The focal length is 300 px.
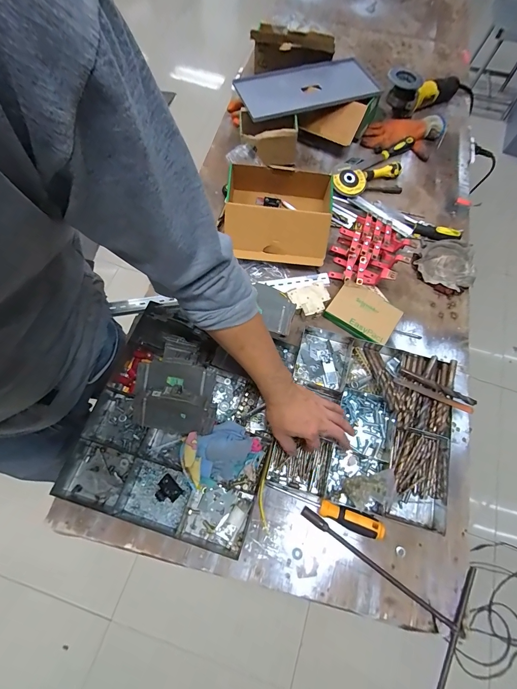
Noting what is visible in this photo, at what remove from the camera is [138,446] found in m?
0.553

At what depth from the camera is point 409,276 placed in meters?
0.684

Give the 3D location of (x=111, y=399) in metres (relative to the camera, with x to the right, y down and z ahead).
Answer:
(-0.272, 0.102, 0.576)

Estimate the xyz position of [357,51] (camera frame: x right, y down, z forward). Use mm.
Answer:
(314, -932, 937)

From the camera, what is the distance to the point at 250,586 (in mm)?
1218

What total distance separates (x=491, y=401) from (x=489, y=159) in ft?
3.227

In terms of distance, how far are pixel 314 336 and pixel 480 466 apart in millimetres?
1193

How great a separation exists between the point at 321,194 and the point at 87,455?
724mm

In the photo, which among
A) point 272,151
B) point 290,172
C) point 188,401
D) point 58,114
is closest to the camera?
point 58,114

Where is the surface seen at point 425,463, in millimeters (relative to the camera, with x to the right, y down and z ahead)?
(298, 212, 534)

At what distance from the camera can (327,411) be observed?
1.616 ft

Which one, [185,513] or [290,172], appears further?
[290,172]

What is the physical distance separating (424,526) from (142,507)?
0.474 metres

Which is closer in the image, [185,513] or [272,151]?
[185,513]

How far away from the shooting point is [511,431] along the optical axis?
4.135 feet

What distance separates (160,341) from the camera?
0.574 meters

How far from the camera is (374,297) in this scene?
0.634 m

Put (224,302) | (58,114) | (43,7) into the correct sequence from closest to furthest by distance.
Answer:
(43,7) → (58,114) → (224,302)

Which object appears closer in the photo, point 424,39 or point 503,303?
point 424,39

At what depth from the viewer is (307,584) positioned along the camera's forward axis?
0.486 meters

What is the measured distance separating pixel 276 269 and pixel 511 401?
1.265 metres

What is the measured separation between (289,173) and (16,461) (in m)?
0.798

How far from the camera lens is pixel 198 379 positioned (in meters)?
0.514
